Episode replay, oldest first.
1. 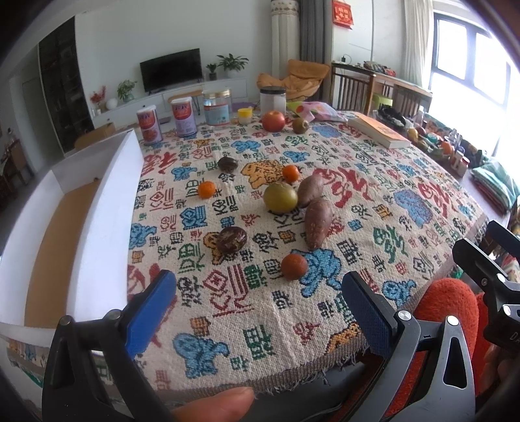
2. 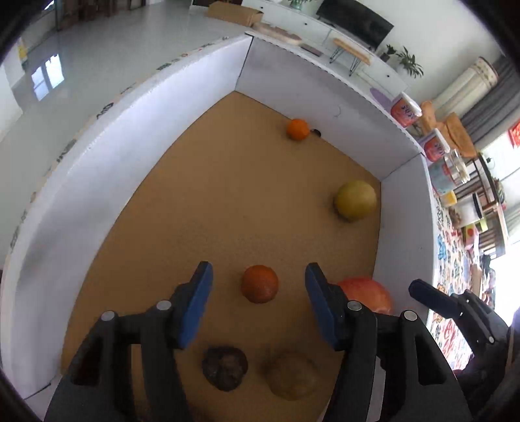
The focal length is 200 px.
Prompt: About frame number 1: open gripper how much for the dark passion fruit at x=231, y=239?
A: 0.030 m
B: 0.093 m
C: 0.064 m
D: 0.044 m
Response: D: 0.044 m

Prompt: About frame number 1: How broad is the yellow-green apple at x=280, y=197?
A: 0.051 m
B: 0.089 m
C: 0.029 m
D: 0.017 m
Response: A: 0.051 m

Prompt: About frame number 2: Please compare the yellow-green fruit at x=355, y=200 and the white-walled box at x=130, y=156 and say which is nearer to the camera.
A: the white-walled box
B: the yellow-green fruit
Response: A: the white-walled box

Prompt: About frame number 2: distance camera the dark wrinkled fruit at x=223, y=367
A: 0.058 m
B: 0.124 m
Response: B: 0.124 m

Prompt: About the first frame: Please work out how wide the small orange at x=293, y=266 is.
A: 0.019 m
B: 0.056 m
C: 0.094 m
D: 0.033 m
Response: D: 0.033 m

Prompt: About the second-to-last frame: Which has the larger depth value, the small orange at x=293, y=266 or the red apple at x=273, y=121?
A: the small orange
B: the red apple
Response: B: the red apple

